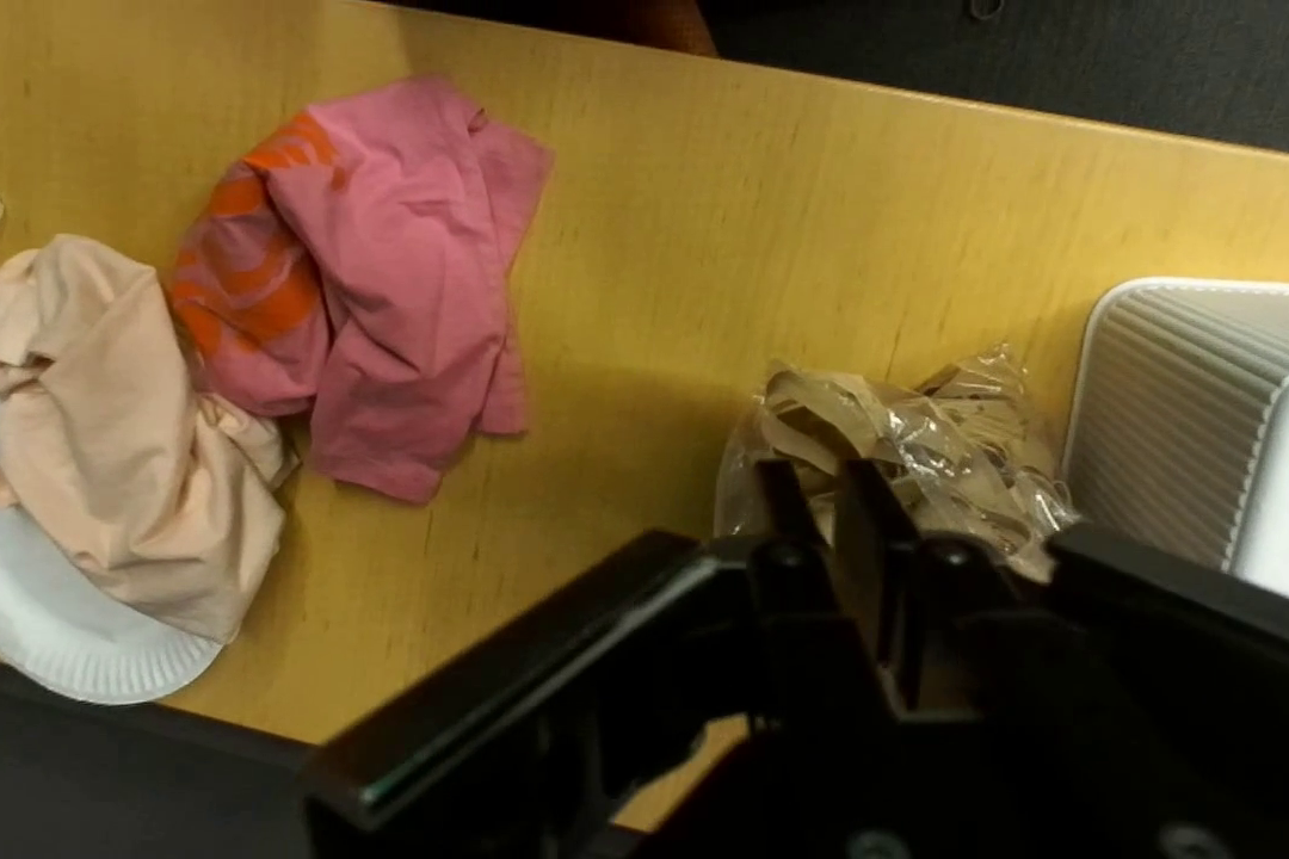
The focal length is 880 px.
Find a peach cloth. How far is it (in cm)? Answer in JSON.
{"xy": [139, 467], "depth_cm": 45.3}
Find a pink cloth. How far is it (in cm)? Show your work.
Position in the image: (351, 242)
Opposite edges: (228, 172), (522, 371)
Size in the image = √((522 − 228)² + (371 − 172)²) = 355 px
Real size ≈ 16.9 cm
Depth = focal length × real size / size in the image = 880 × 16.9 / 355 = 41.9 cm
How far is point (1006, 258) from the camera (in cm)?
43.5
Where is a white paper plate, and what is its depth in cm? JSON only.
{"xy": [85, 646], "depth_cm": 57.3}
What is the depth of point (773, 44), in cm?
116.9
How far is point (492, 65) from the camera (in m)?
0.448
